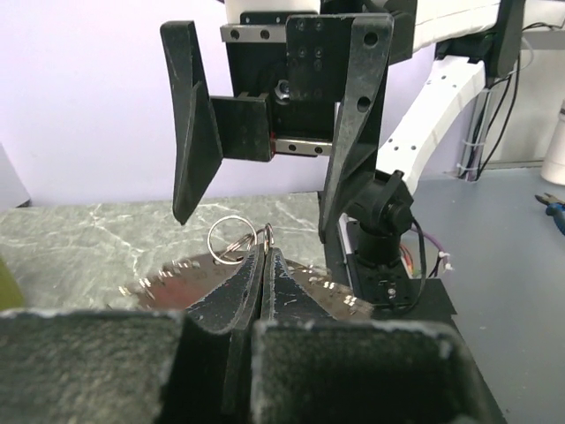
How much more distant than the spot at x=100, y=262 is the spot at x=112, y=91? I need it in centimeters. Number only.
=> 9.5
depth from camera for the spot at x=306, y=108
I need it in centimeters. Number only.
=> 24.1
Tell me the distance from the viewpoint to the spot at x=146, y=151. I need it in centimeters. Number only.
=> 75.3
Of the spot at x=455, y=103 and the spot at x=298, y=41, which lies nearer to the camera?
=> spot at x=298, y=41
I want to know how far the spot at x=144, y=164 is from the camera. I need it in centimeters. Number only.
=> 77.1
